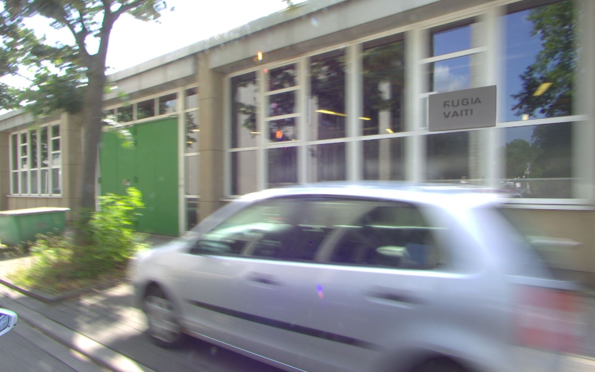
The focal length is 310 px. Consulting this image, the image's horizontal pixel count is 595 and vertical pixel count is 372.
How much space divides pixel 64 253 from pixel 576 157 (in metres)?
7.86

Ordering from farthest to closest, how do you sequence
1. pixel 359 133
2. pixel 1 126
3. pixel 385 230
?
pixel 1 126 > pixel 359 133 > pixel 385 230

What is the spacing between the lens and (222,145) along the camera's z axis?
318 inches

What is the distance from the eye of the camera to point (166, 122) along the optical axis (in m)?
9.51

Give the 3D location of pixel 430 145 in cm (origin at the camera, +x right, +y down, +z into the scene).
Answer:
(235, -69, 558)

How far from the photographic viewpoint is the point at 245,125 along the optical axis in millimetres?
20713

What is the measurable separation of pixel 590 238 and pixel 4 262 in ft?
33.6

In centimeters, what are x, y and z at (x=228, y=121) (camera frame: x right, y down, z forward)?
(-178, -161, 818)

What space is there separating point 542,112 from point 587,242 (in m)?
19.3

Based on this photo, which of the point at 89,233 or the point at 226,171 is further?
the point at 226,171

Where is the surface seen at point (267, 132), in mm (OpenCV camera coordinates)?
(-713, -1221, 7489)

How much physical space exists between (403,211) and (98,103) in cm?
547

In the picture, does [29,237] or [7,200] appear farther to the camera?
[7,200]

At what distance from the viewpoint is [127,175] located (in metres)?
10.6

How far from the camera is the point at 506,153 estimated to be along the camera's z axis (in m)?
4.97

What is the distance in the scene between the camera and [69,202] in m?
11.9

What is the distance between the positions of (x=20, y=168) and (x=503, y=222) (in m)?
20.5

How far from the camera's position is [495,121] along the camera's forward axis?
5084 mm

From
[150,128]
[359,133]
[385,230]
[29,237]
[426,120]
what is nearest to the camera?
[385,230]

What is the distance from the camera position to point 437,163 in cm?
551

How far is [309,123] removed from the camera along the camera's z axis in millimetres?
6930

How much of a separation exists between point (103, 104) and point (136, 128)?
215 inches
